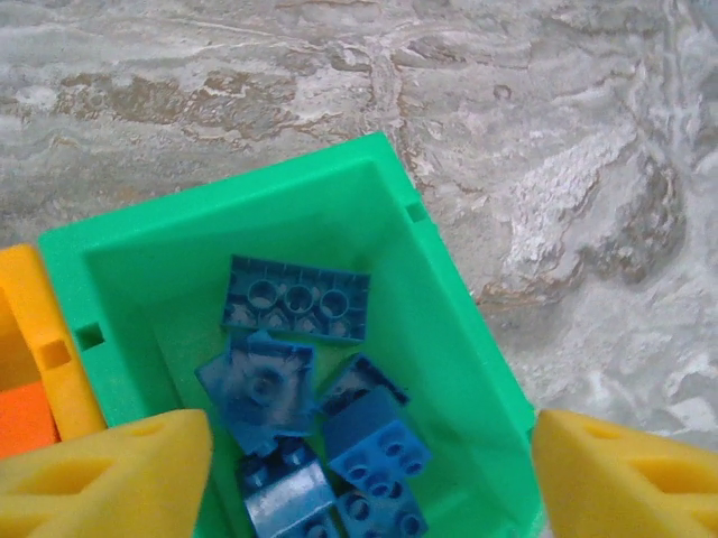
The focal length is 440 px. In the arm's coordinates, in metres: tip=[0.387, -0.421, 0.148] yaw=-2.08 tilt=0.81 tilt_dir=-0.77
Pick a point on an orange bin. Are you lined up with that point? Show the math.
Orange bin: pixel (38, 352)
Going straight down, the gripper lands at: (311, 427)
Offset right in the image ≈ -0.083 m
Offset up in the image ≈ 0.020 m
Image right, in the arm's axes = (cos(yaw), sin(yaw)) = (cos(-2.08), sin(-2.08)) = (-0.487, -0.873)
Image up, in the arm's axes = (-sin(yaw), cos(yaw)) = (0.873, -0.487)
Move = offset right × image right + offset up × image up = -0.083 × (-0.487, -0.873) + 0.020 × (0.873, -0.487) = (0.058, 0.063) m
Goal = tip + move = (0.387, -0.421) + (0.058, 0.063) = (0.445, -0.358) m
Length of the move = √(0.058² + 0.063²) = 0.086 m
Lined up (within 0.02 m)? 0.086 ≥ 0.02, so no
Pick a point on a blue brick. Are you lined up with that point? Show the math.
Blue brick: pixel (273, 296)
Going straight down, the gripper lands at: (311, 427)
Offset right in the image ≈ -0.018 m
Offset up in the image ≈ 0.055 m
Image right, in the arm's axes = (cos(yaw), sin(yaw)) = (cos(-2.08), sin(-2.08)) = (-0.487, -0.873)
Image up, in the arm's axes = (-sin(yaw), cos(yaw)) = (0.873, -0.487)
Move = offset right × image right + offset up × image up = -0.018 × (-0.487, -0.873) + 0.055 × (0.873, -0.487) = (0.057, -0.011) m
Goal = tip + move = (0.387, -0.421) + (0.057, -0.011) = (0.444, -0.432) m
Length of the move = √(0.057² + (-0.011)²) = 0.058 m
Lined up (within 0.02 m)? 0.058 ≥ 0.02, so no
